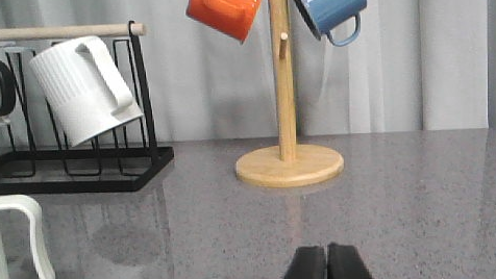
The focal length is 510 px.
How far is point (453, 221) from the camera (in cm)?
47.6
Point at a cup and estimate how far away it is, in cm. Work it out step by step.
Position in the image: (88, 93)
Edge pixels: (50, 105), (117, 71)
Size in pixels = sqrt((117 - 50)^2 + (105 - 71)^2) = 75 px
True size: about 7.7 cm
Depth = focal length * true size / size in pixels = 510 * 7.7 / 75 = 52.4 cm
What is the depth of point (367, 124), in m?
0.786
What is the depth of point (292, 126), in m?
0.633
